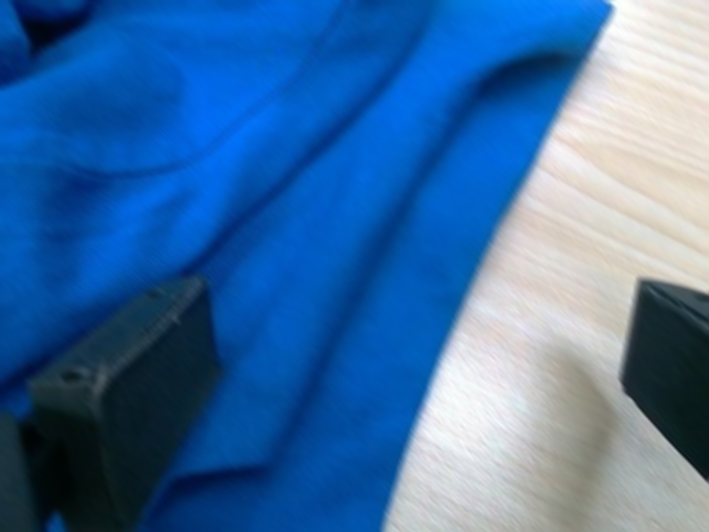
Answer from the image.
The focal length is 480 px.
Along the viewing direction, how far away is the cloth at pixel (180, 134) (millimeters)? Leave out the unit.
107
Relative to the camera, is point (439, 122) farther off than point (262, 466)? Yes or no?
yes
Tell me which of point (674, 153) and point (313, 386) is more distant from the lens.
point (674, 153)
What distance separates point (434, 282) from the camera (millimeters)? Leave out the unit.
114
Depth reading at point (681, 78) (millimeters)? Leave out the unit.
151
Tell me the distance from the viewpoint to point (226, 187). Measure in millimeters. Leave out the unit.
101
